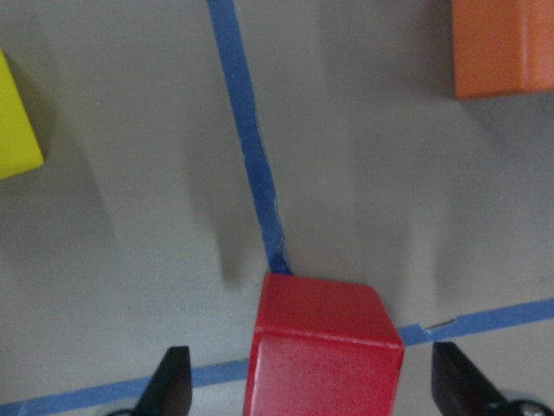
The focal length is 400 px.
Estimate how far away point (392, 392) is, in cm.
12.9
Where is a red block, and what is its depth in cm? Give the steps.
Pixel: (327, 347)
Edge pixels: (253, 344), (401, 361)
Apparent size = √((401 - 253)² + (361 - 344)²) = 149 px
True size ≈ 4.7 cm
Distance = focal length × true size / apparent size = 400 × 4.7 / 149 = 12.6 cm
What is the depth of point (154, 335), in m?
0.19
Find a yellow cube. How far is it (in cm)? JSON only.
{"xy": [20, 151], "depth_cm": 15.5}
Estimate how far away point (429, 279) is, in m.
0.18
